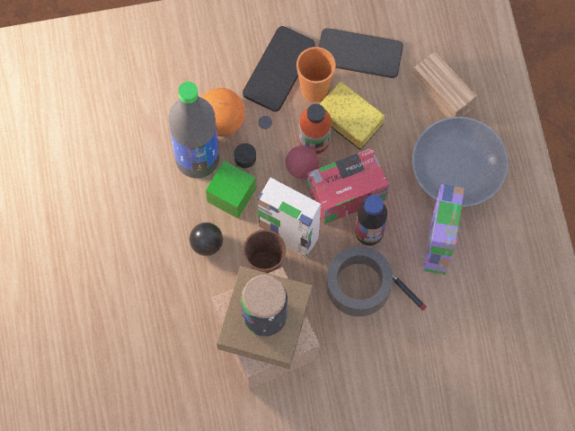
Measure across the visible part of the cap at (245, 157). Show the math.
True size ≈ 4.2 cm
Edge pixels: (245, 143), (245, 167)
Size in pixels = 167 − 143 = 24 px
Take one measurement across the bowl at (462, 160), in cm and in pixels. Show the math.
True size ≈ 16.2 cm
Edge pixels: (413, 149), (507, 171)
Size in pixels = √((507 − 413)² + (171 − 149)²) = 97 px
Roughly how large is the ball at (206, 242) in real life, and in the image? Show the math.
True size ≈ 5.5 cm
Edge pixels: (206, 222), (206, 255)
Size in pixels = 255 − 222 = 33 px
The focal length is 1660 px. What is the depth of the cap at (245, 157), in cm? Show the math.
Distance = focal length × true size ÷ size in pixels = 1660 × 4.2 ÷ 24 = 290.5 cm
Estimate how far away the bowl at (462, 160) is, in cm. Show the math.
Distance = focal length × true size ÷ size in pixels = 1660 × 16.2 ÷ 97 = 277.2 cm
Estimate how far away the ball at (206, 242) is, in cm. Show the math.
Distance = focal length × true size ÷ size in pixels = 1660 × 5.5 ÷ 33 = 276.7 cm
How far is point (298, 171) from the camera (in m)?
2.79
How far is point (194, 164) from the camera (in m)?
2.77
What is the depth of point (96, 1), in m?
3.81
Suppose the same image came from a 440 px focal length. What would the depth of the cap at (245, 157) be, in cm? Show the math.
Distance = focal length × true size ÷ size in pixels = 440 × 4.2 ÷ 24 = 77.0 cm
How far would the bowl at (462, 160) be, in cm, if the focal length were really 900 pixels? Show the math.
Distance = focal length × true size ÷ size in pixels = 900 × 16.2 ÷ 97 = 150.3 cm
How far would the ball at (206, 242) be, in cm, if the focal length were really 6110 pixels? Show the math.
Distance = focal length × true size ÷ size in pixels = 6110 × 5.5 ÷ 33 = 1018.3 cm
